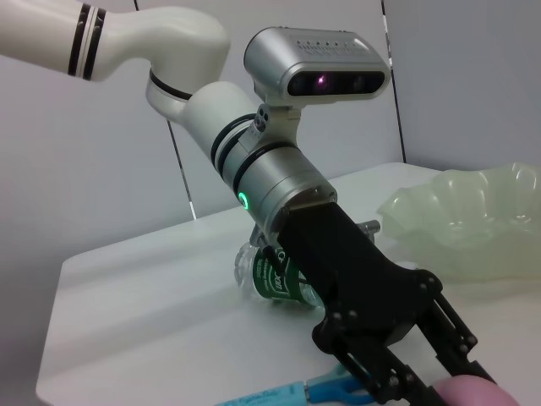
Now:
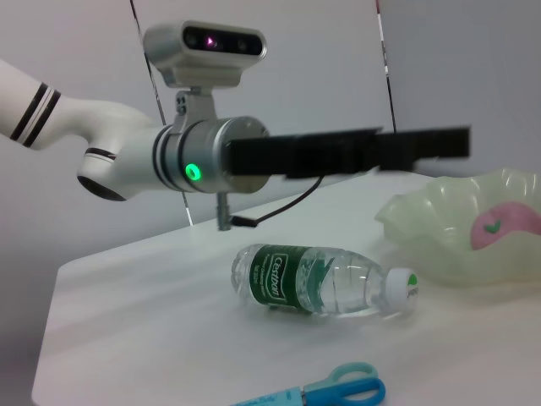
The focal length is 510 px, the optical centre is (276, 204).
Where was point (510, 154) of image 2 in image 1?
[518, 148]
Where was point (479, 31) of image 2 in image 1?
[487, 23]
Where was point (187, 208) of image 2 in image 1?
[190, 202]
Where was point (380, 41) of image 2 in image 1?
[385, 33]
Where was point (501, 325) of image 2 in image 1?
[507, 320]
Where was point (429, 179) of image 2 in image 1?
[436, 173]
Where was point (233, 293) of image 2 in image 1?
[237, 287]
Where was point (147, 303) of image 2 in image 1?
[150, 296]
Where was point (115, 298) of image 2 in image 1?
[118, 291]
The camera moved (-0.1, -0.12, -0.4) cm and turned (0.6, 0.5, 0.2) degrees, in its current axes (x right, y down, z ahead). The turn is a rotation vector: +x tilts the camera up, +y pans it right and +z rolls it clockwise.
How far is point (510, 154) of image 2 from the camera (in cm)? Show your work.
Match in image 1: (518, 148)
Lens distortion: small
Without the rotation = (518, 148) rotated by (-0.6, -0.5, -0.2) degrees = (512, 153)
Parallax in x = 512 - 510 = 2 px, too small to triangulate
Depth by eye ≈ 68.8 cm
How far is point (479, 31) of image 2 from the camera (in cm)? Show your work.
Match in image 1: (487, 23)
Lens distortion: small
Without the rotation = (487, 23) rotated by (-0.6, -0.5, -0.2) degrees = (480, 29)
Parallax in y = 29 - 31 = -2 px, too small to triangulate
Depth by eye ≈ 68.0 cm
